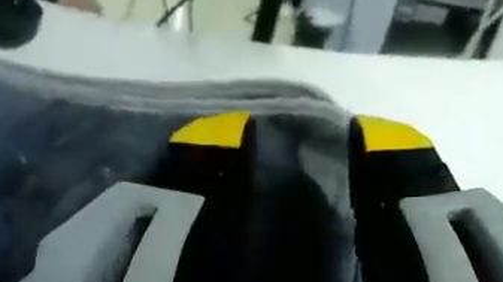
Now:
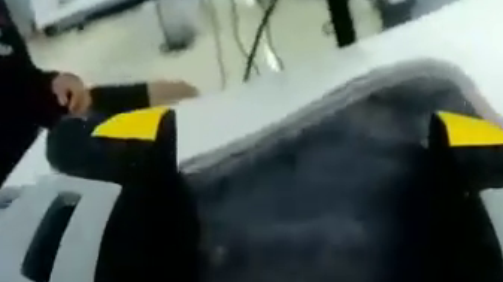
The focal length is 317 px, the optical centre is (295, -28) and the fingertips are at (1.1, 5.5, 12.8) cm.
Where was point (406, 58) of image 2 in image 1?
[304, 85]
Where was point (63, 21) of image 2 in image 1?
out of view
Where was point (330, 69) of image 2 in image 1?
[231, 57]
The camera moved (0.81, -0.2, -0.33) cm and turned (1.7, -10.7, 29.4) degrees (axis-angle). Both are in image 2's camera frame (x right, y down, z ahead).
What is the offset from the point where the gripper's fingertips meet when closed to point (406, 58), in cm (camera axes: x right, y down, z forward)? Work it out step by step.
Match in image 1: (304, 85)
Lens distortion: too large to triangulate
Depth ≈ 25.2 cm
Right of the camera ≈ 9.5 cm
Down from the camera ≈ 7.4 cm
From the fingertips = (right, down, depth) − fingertips = (9.5, 7.4, 25.2) − (1.1, 5.5, 12.8) = (8.4, 1.9, 12.4) cm
Between the fingers? no
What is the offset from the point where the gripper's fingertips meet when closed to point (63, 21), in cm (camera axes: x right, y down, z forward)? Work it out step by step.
Match in image 1: out of view, so can't triangulate
Depth ≈ 22.8 cm
Right of the camera ≈ -20.9 cm
Down from the camera ≈ 4.5 cm
From the fingertips = (right, down, depth) − fingertips = (-20.9, 4.5, 22.8) − (1.1, 5.5, 12.8) = (-22.0, -1.0, 10.0) cm
Between the fingers? no
